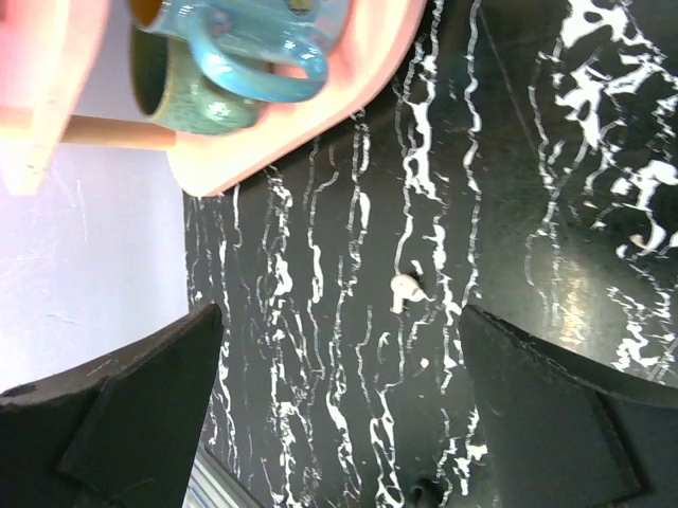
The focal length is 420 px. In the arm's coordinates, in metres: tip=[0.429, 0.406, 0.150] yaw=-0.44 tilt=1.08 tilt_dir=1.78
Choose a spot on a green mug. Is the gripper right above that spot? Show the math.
Green mug: pixel (177, 100)
Going straight down, the gripper lands at: (516, 277)
Gap right in the image: about -0.192 m
Gap up in the image: about 0.120 m
Image right, in the arm's axes = (cos(yaw), sin(yaw)) = (cos(-0.44), sin(-0.44)) = (0.905, -0.426)
Image up, in the arm's axes = (-sin(yaw), cos(yaw)) = (0.426, 0.905)
Move = gap right * image right + gap up * image up = -0.192 * (0.905, -0.426) + 0.120 * (0.426, 0.905) = (-0.123, 0.190) m
New position = tip + move = (0.429, 0.406) + (-0.123, 0.190) = (0.306, 0.596) m
Length of the move = sqrt((-0.123)^2 + 0.190^2) = 0.226 m
Lined up (within 0.02 m)? 0.226 >= 0.02, so no
